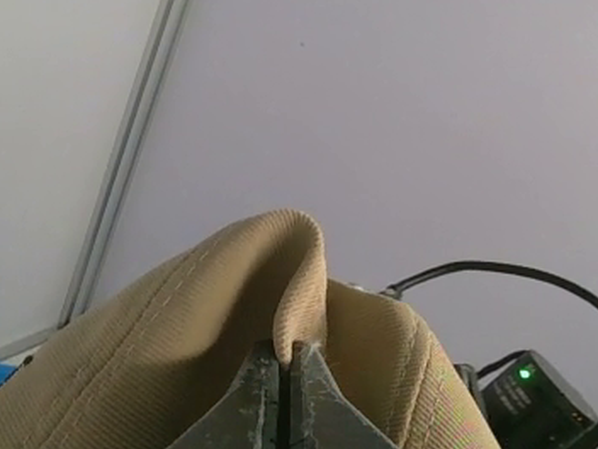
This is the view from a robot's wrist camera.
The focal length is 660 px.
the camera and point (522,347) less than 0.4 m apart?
Nope

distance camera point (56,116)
Approx. 0.85 m

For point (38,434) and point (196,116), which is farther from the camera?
Point (196,116)

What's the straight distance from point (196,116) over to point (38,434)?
Approx. 0.85 m

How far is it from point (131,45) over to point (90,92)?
Approx. 0.09 m

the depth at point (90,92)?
Approx. 0.89 m

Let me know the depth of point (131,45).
Approx. 0.91 m

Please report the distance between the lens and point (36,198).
Approx. 0.89 m

